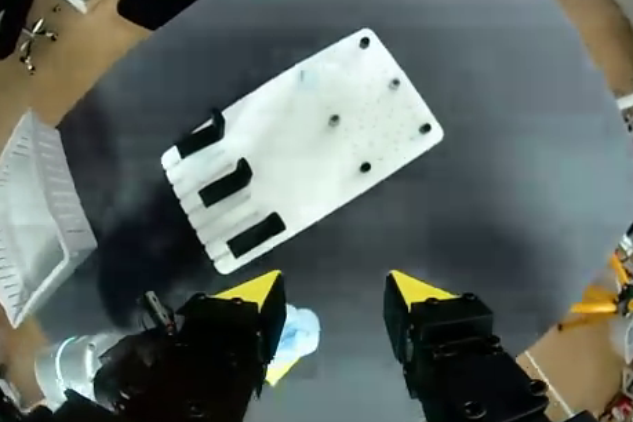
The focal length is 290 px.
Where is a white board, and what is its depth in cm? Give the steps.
Location: (335, 124)
Edge pixels: (260, 87), (335, 208)
Span in pixels = √((335 - 260)² + (208 - 87)²) = 142 px
Actual span ≈ 15.9 cm
Distance from the camera = focal length · actual span / span in pixels = 290 · 15.9 / 142 = 32.5 cm
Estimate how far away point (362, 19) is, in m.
0.332
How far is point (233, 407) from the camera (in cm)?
4.7
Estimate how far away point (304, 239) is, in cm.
30.7
